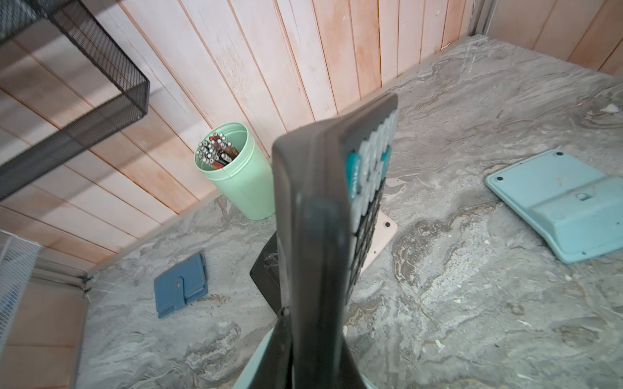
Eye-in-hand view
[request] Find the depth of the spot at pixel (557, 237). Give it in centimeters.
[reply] Looks like 27.3 centimeters.
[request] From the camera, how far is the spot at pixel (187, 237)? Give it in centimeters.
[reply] 48.9 centimeters.
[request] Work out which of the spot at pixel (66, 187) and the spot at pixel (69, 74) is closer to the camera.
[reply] the spot at pixel (69, 74)
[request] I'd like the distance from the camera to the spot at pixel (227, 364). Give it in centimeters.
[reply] Close to 33.7 centimeters.
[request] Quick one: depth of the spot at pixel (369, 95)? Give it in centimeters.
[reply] It's roughly 56.6 centimeters from the lens.
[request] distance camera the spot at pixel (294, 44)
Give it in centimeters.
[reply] The camera is 43.0 centimeters from the spot at pixel (294, 44).
